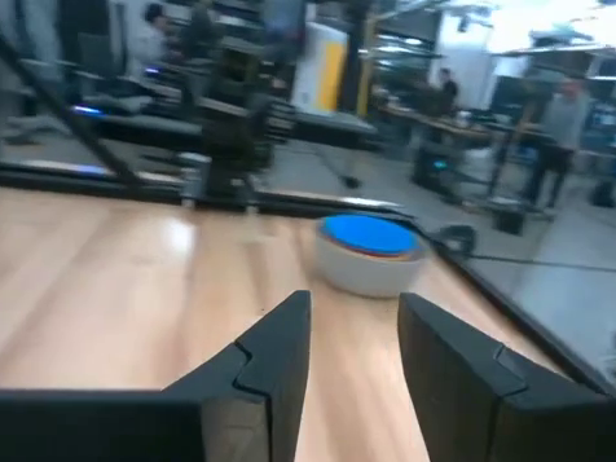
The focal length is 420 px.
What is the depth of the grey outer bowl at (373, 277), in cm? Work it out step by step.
Real size ≈ 12.8 cm
Edges: (316, 260), (417, 271)
Size in the image = √((417 - 316)² + (271 - 260)²) = 102 px
Distance = focal length · real size / size in the image = 420 · 12.8 / 102 = 52.7 cm
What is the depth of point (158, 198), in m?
0.705
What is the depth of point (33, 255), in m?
0.473
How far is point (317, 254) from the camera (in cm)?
54.9
